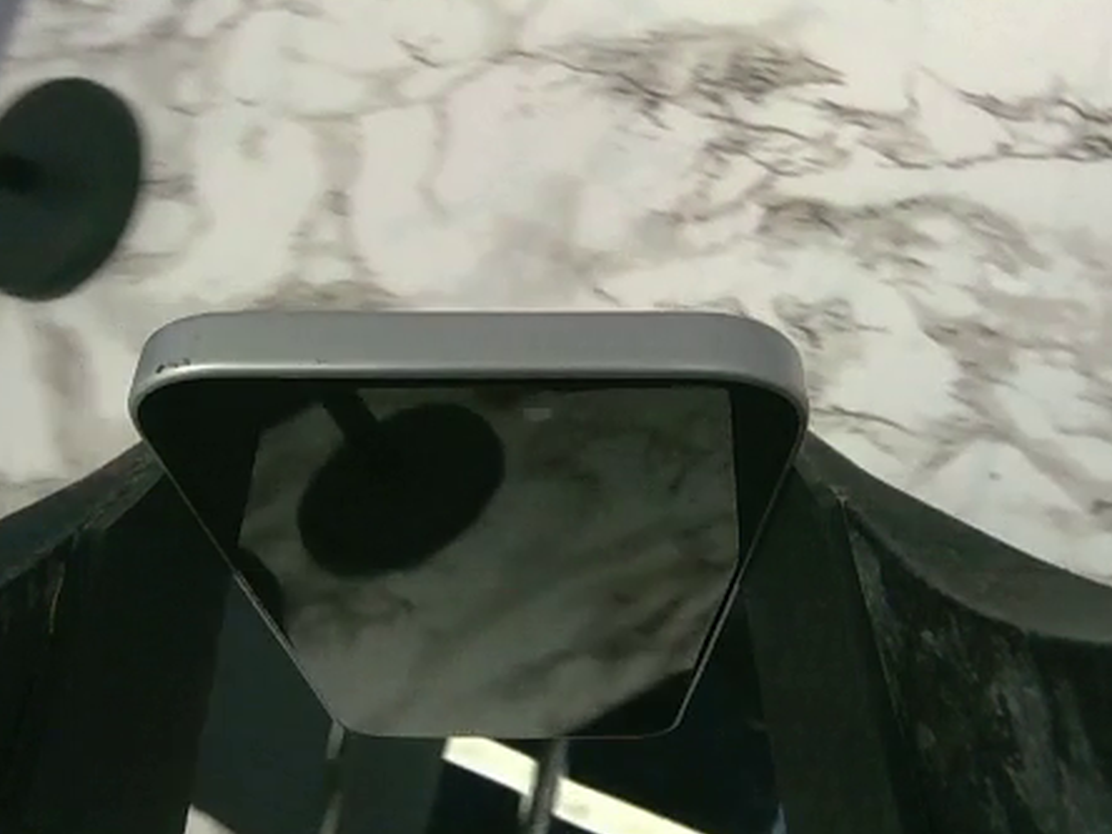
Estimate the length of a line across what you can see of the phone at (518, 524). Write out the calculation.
Physical size ≈ 6.9 cm
Opposite edges: (200, 523), (759, 526)
Size in the image = √((759 - 200)² + (526 - 523)²) = 559 px
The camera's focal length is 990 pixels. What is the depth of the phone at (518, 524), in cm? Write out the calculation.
Depth = focal length · physical size / size in the image = 990 · 6.9 / 559 = 12.2 cm
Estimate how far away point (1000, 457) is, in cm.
29.0
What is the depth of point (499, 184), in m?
0.383
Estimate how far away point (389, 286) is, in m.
0.393
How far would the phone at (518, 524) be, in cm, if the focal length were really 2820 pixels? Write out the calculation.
Depth = focal length · physical size / size in the image = 2820 · 6.9 / 559 = 34.8 cm
